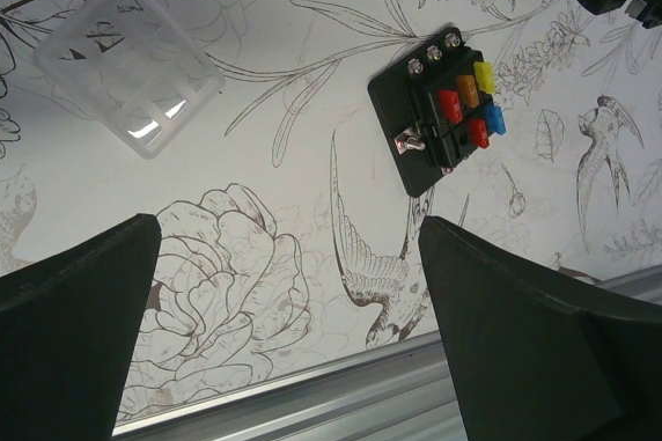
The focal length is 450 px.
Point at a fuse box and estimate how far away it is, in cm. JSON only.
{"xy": [439, 115], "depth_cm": 25.9}
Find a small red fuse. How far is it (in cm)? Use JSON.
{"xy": [478, 126], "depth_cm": 26.6}
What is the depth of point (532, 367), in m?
0.080
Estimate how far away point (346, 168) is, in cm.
26.4
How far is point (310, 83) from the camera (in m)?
0.237
